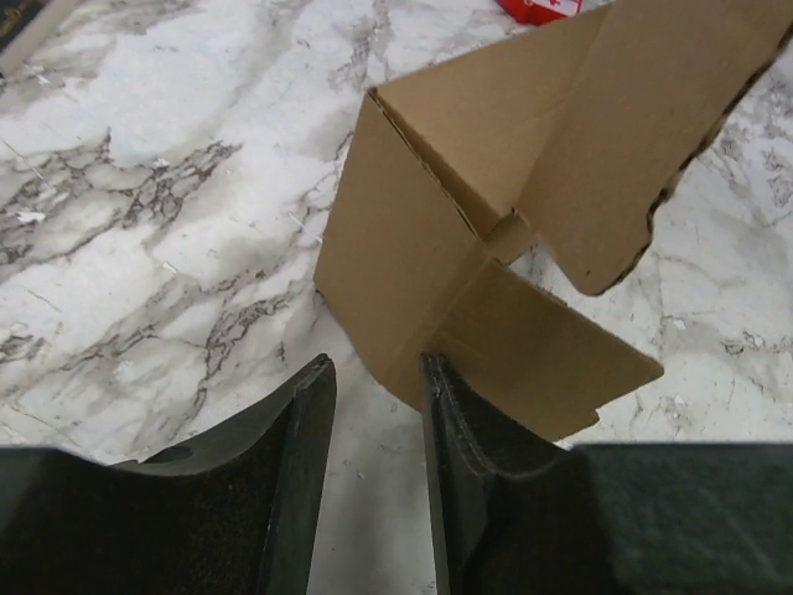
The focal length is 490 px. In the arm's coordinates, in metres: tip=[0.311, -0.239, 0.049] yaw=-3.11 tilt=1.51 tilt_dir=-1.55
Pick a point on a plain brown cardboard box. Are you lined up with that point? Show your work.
Plain brown cardboard box: at (587, 120)
Going straight down, the gripper lands at: (361, 410)
Offset right in the image ≈ 0.022 m
Offset up in the image ≈ 0.002 m
Image right, in the arm's axes = (cos(yaw), sin(yaw)) = (cos(-3.11), sin(-3.11)) = (-1.000, -0.032)
Image up, in the arm's axes = (-sin(yaw), cos(yaw)) = (0.032, -1.000)
Move = offset right × image right + offset up × image up = 0.022 × (-1.000, -0.032) + 0.002 × (0.032, -1.000) = (-0.022, -0.003) m
Goal = tip + move = (0.311, -0.239) + (-0.022, -0.003) = (0.289, -0.242) m
Length of the move = √((-0.022)² + (-0.003)²) = 0.022 m
Lined up (within 0.02 m)? 0.022 ≥ 0.02, so no
